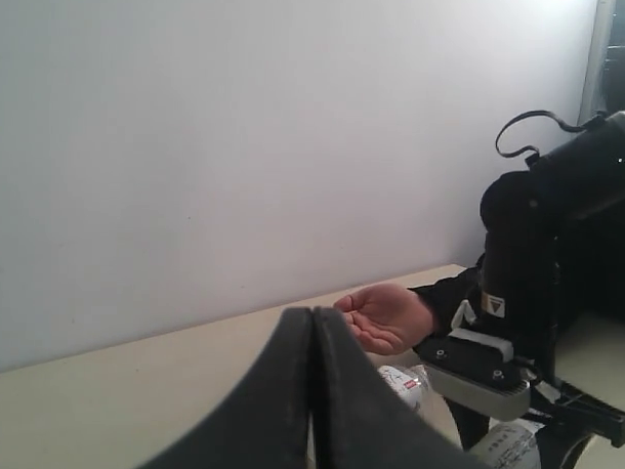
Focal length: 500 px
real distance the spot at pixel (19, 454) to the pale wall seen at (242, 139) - 18 inches
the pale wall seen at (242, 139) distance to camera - 29 inches
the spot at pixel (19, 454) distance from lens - 19 inches
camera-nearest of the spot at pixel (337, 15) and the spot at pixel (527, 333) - the spot at pixel (527, 333)
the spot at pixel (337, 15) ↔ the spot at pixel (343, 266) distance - 17 inches
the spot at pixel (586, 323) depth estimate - 33 inches
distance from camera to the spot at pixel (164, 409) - 22 inches
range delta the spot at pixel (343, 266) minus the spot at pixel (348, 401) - 34 inches
